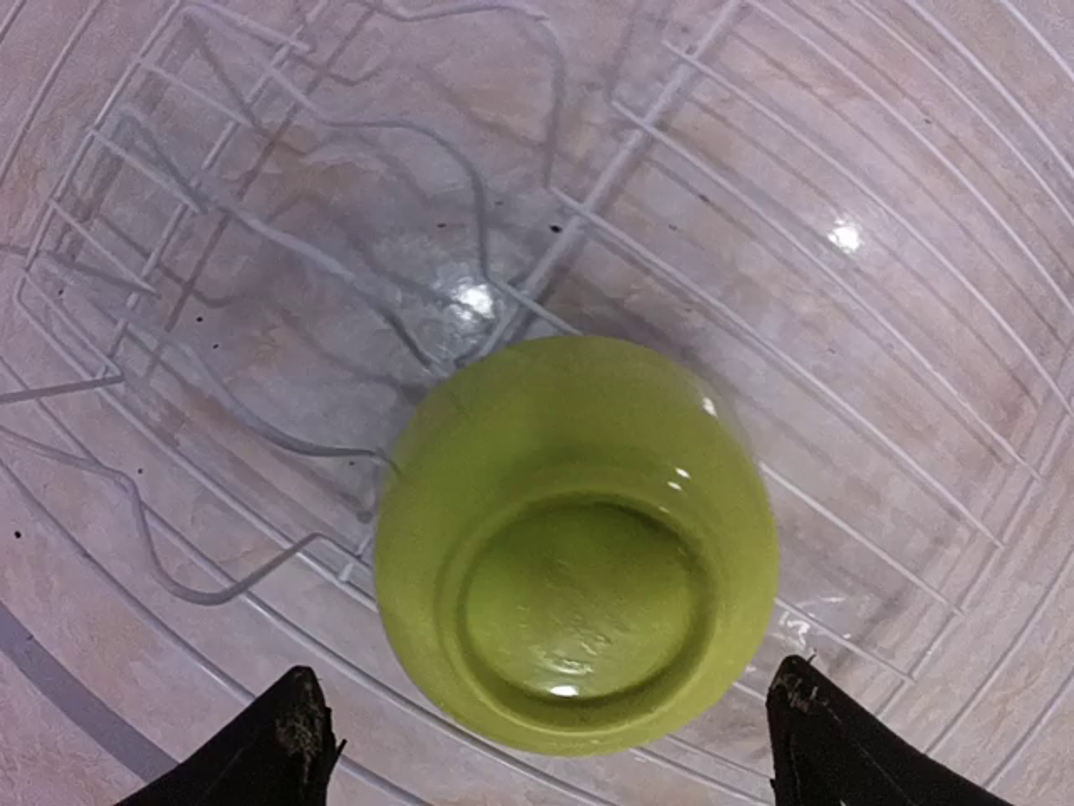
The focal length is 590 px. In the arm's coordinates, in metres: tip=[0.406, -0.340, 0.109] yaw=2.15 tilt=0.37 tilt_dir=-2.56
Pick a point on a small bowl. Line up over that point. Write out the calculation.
Small bowl: pixel (579, 554)
Going straight down, the gripper lands at: (545, 641)
Offset right in the image ≈ 0.008 m
Offset up in the image ≈ 0.019 m
Image right, in the arm's axes = (cos(yaw), sin(yaw)) = (cos(2.15), sin(2.15)) = (-0.547, 0.837)
Image up, in the arm's axes = (-sin(yaw), cos(yaw)) = (-0.837, -0.547)
Move = offset right × image right + offset up × image up = 0.008 × (-0.547, 0.837) + 0.019 × (-0.837, -0.547) = (-0.020, -0.004) m
Target = tip + move = (0.406, -0.340) + (-0.020, -0.004) = (0.386, -0.344) m
Distance to move = √((-0.020)² + (-0.004)²) = 0.02040 m
Lined up already (within 0.02 m)? 0.02040 ≥ 0.02, so no
